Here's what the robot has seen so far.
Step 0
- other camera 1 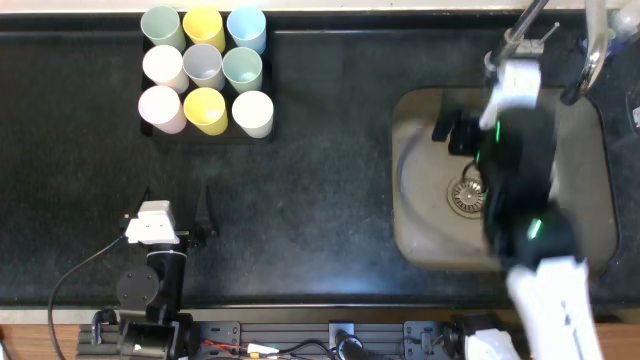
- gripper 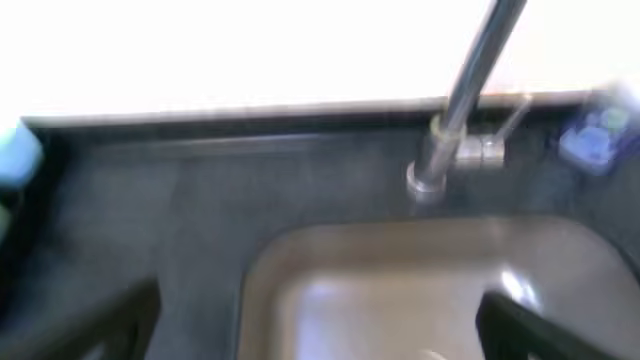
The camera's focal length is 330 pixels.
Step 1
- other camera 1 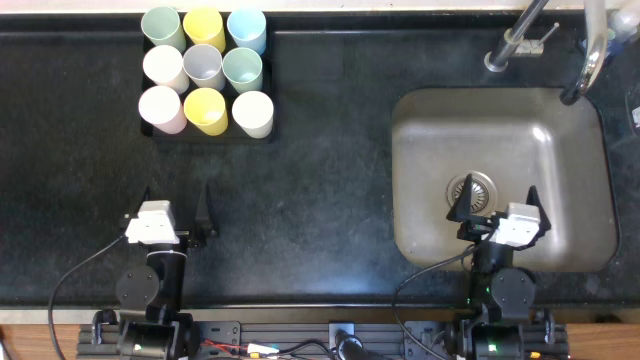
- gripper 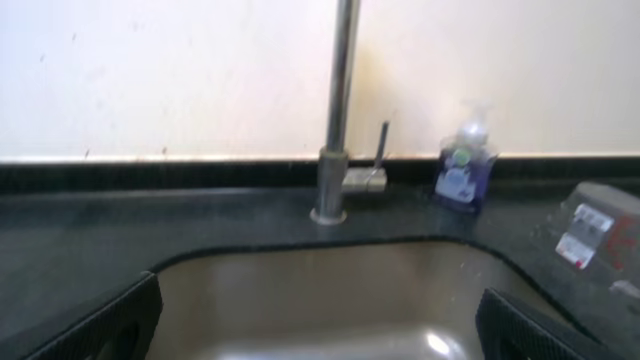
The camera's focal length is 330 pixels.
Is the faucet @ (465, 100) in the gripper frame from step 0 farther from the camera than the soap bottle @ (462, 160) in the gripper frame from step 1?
no
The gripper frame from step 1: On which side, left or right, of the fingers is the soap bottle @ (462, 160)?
right
